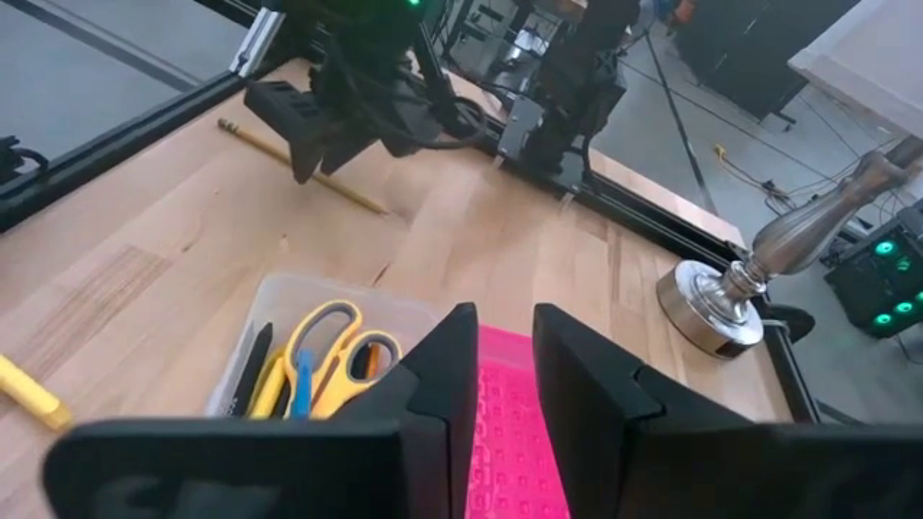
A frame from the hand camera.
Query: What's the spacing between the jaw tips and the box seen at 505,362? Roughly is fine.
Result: Approximately 0.30 m
